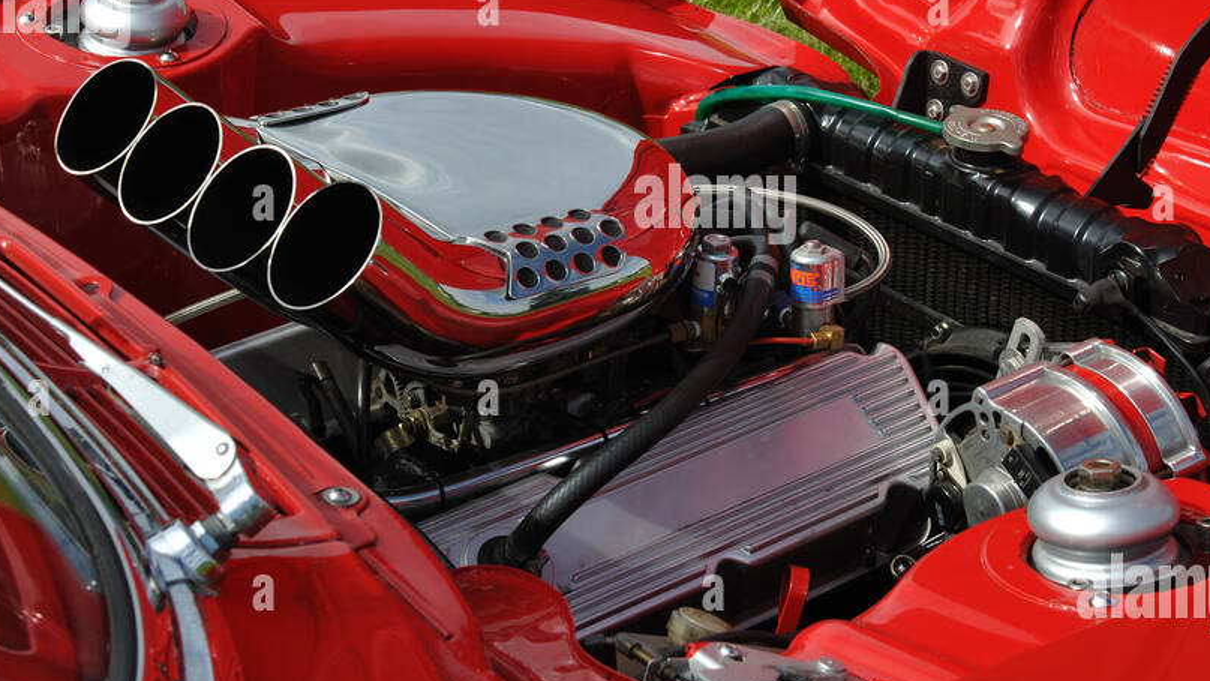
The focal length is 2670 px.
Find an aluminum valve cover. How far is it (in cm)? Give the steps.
Pixel: (732, 497)
Opposite edges: (455, 563), (930, 419)
Span in the image = √((930 − 455)² + (563 − 419)²) = 496 px
Physical span ≈ 38.7 cm
Depth = focal length × physical span ÷ span in the image = 2670 × 38.7 ÷ 496 = 208.3 cm
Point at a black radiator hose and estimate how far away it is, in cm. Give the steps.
Pixel: (639, 429)
Opposite edges: (503, 561), (775, 261)
Span in the image = √((775 − 503)² + (561 − 261)²) = 405 px
Physical span ≈ 29.7 cm
Depth = focal length × physical span ÷ span in the image = 2670 × 29.7 ÷ 405 = 195.8 cm
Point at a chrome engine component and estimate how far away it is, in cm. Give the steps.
Pixel: (390, 209)
Opposite edges: (63, 156), (682, 249)
Span in the image = √((682 − 63)² + (249 − 156)²) = 626 px
Physical span ≈ 46.4 cm
Depth = focal length × physical span ÷ span in the image = 2670 × 46.4 ÷ 626 = 197.9 cm
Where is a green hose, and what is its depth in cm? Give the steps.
Pixel: (814, 98)
Opposite edges: (703, 98), (943, 126)
Span in the image = √((943 − 703)² + (126 − 98)²) = 242 px
Physical span ≈ 22.0 cm
Depth = focal length × physical span ÷ span in the image = 2670 × 22.0 ÷ 242 = 242.7 cm
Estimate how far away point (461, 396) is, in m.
2.020
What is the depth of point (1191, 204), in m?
2.227
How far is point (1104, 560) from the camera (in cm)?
179.9
